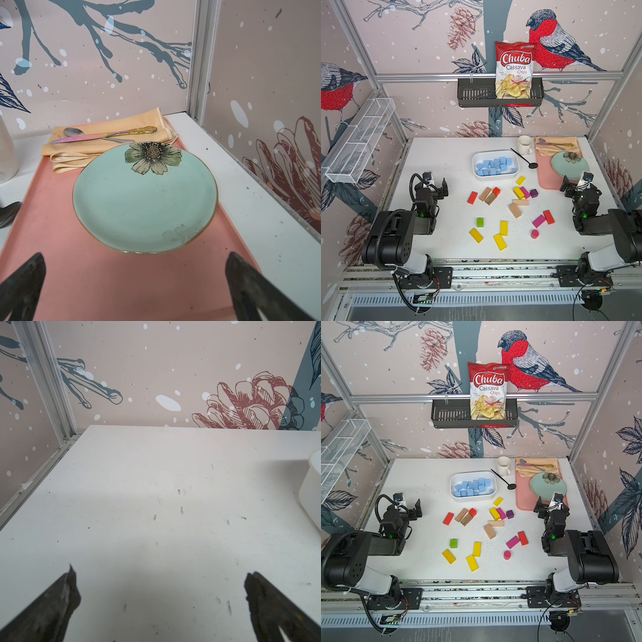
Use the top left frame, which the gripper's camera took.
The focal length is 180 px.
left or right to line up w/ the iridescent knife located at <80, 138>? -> left
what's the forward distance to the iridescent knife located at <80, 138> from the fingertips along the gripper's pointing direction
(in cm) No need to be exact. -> approximately 30cm
